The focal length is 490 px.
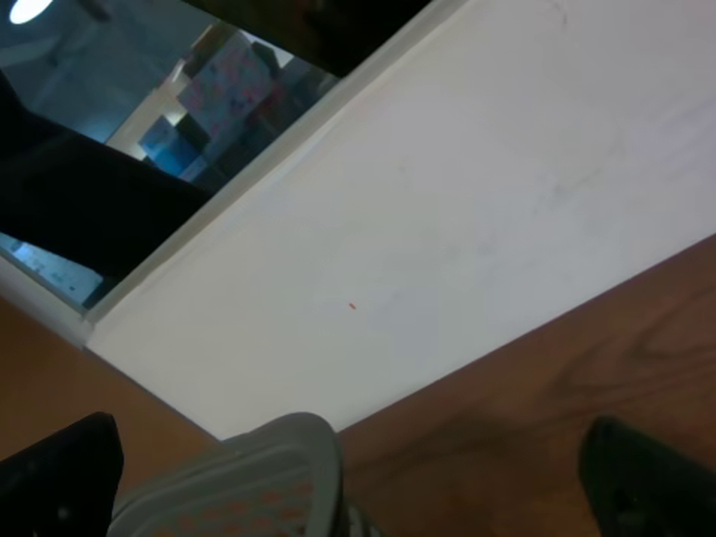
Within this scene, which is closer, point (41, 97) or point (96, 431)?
point (96, 431)

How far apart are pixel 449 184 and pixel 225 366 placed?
15.66 inches

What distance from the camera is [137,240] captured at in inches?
24.93

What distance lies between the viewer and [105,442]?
9.0 cm

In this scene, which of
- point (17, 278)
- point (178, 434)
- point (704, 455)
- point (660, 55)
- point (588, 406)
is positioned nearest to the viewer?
point (704, 455)

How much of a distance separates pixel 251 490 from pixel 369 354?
13.10 inches

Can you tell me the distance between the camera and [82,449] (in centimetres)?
8.3

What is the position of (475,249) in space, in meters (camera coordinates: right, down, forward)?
(0.134, -0.021, 0.560)

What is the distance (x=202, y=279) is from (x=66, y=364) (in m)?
0.223

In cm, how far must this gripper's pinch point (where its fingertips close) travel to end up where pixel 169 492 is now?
34.4

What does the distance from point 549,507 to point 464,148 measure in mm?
353

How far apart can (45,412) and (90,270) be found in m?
0.193

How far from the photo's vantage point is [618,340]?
0.520 meters

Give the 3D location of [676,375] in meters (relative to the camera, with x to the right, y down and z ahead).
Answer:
(0.295, 0.099, 0.453)

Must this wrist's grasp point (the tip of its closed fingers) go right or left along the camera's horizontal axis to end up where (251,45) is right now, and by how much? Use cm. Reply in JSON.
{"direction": "left", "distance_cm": 10.8}

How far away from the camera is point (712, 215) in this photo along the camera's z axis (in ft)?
1.712

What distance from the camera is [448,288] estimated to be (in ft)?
1.935

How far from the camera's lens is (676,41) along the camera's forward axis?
0.436 metres

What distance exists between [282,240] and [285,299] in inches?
3.29

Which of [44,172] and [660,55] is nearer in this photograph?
[660,55]

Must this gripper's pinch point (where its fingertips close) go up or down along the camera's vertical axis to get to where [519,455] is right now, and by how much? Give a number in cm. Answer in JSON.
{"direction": "down", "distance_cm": 16.0}

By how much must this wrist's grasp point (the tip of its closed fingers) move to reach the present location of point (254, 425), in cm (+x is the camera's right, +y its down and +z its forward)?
(-15.7, 20.9, 64.8)

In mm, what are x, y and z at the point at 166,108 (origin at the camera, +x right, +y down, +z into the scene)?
(-216, -180, 538)

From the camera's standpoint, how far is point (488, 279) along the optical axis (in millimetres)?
580

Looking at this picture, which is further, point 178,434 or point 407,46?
point 178,434

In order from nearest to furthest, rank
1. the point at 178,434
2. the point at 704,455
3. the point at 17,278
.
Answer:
the point at 704,455
the point at 17,278
the point at 178,434

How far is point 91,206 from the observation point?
60.8 cm
